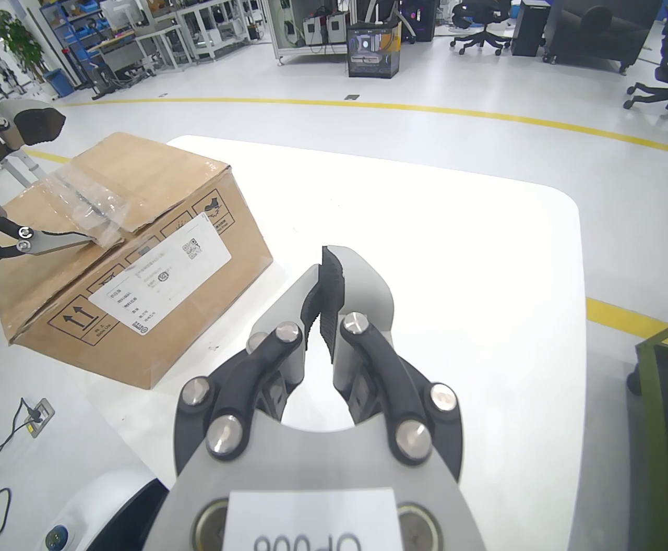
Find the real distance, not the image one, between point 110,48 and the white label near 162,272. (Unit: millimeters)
5894mm.
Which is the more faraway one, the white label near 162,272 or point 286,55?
Point 286,55.
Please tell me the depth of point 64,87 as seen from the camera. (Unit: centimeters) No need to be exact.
417cm.
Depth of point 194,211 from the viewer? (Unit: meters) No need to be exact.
0.25m.
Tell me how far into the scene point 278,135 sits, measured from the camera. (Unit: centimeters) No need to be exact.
193cm.
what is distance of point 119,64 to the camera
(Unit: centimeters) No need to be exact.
381cm.
